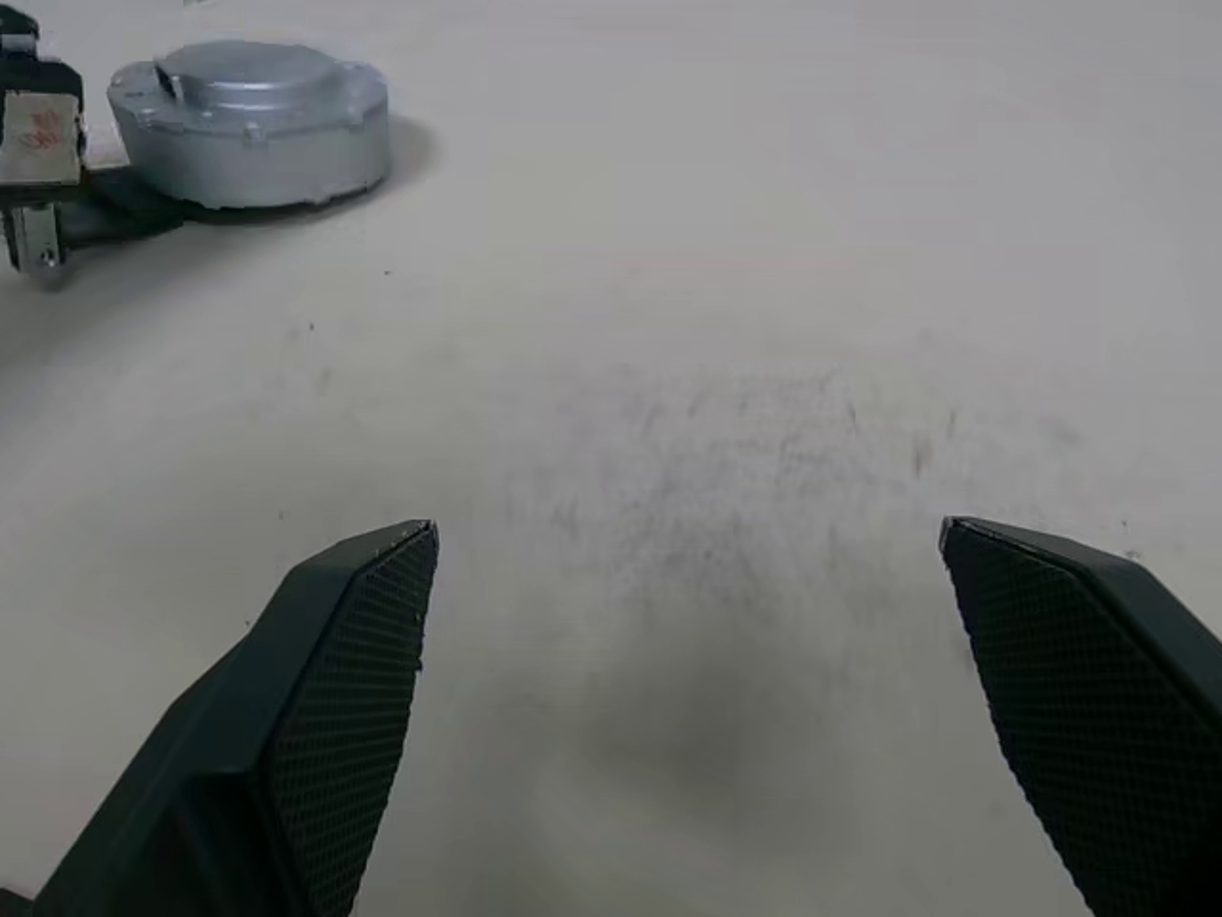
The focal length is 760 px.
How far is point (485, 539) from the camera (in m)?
0.169
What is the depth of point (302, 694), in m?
0.063
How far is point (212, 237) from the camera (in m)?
0.266
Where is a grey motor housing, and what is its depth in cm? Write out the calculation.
Pixel: (226, 123)
Opposite edges: (119, 124), (388, 124)
Span in the image = 388 - 119 = 269 px
Actual span ~ 8.8 cm
Depth = focal length * actual span / span in the image = 760 * 8.8 / 269 = 24.9 cm
